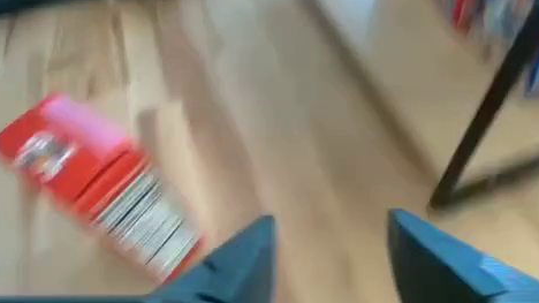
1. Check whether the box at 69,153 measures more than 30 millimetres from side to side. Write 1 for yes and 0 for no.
1
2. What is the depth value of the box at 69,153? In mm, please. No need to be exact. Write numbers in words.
one hundred seventy-six millimetres
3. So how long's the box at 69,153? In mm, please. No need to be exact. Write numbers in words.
one hundred thirty-two millimetres
